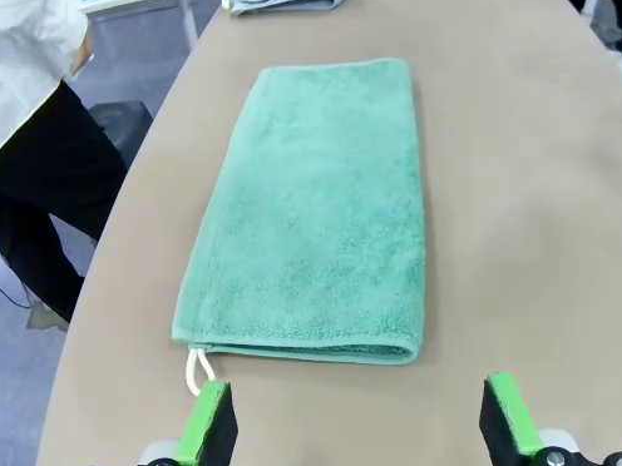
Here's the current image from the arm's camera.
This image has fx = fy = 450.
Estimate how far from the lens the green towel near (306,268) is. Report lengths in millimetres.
Around 338mm.
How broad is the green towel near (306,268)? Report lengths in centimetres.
Around 18.1cm.
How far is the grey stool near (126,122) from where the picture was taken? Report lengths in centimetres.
Around 117.8cm.
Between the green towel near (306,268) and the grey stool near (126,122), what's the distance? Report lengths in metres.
Around 1.141m.
